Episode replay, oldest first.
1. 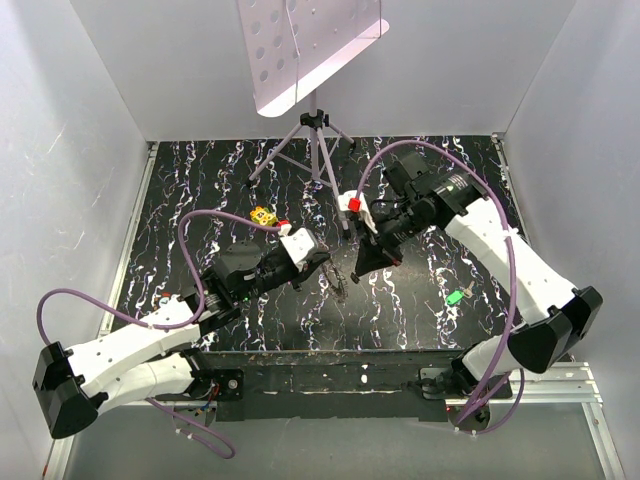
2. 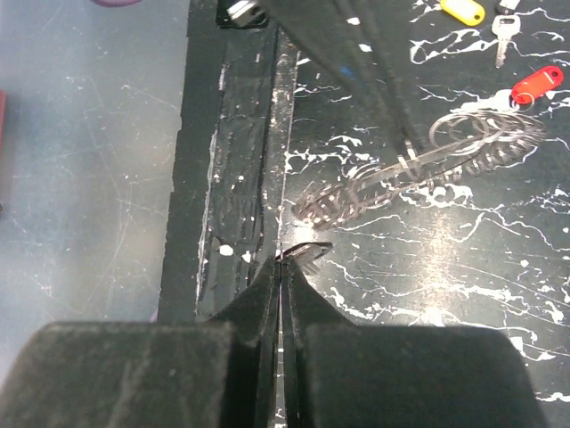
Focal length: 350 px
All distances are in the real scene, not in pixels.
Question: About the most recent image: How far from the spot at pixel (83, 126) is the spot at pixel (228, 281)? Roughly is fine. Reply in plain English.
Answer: The distance of the spot at pixel (228, 281) from the spot at pixel (83, 126) is about 31 centimetres.

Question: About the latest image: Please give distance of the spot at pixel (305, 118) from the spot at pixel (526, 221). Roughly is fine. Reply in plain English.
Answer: The direct distance between the spot at pixel (305, 118) and the spot at pixel (526, 221) works out to 26 centimetres.

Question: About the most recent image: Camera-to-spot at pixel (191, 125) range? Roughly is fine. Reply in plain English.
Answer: The range from the camera to the spot at pixel (191, 125) is 45 centimetres.

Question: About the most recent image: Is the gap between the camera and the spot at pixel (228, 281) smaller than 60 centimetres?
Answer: Yes

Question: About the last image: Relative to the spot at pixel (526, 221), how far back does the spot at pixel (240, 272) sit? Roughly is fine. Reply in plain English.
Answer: The range offset of the spot at pixel (240, 272) beyond the spot at pixel (526, 221) is 8 centimetres.

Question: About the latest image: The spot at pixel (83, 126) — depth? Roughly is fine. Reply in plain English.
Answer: The spot at pixel (83, 126) appears at a camera distance of 50 centimetres.

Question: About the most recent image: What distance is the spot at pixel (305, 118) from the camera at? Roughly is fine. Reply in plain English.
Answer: The range from the camera to the spot at pixel (305, 118) is 41 centimetres.

